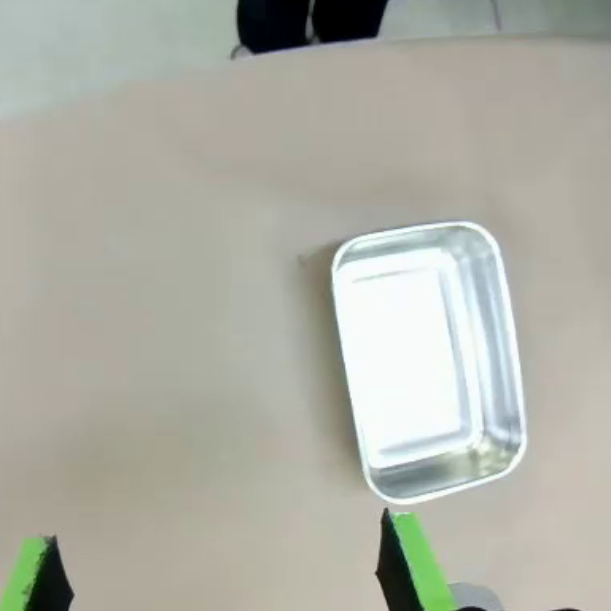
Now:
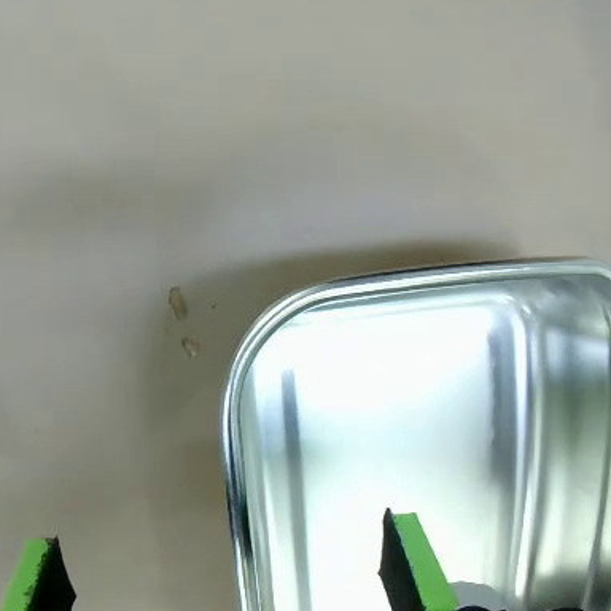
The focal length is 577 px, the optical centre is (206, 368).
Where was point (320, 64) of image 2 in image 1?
[347, 167]
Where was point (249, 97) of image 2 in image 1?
[321, 183]
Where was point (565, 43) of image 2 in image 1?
[458, 137]
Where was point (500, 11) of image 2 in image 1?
[424, 129]
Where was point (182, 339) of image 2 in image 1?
[304, 281]
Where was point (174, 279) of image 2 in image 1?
[299, 257]
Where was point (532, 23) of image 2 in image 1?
[440, 131]
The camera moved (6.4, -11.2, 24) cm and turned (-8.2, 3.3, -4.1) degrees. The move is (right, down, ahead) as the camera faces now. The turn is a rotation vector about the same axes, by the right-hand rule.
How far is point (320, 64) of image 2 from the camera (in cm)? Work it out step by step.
In image 1: (347, 167)
Lens distortion: too large to triangulate
Depth by eye ~ 16.6 cm
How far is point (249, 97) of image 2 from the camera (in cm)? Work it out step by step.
In image 1: (321, 183)
Lens distortion: too large to triangulate
Depth by eye ~ 16.6 cm
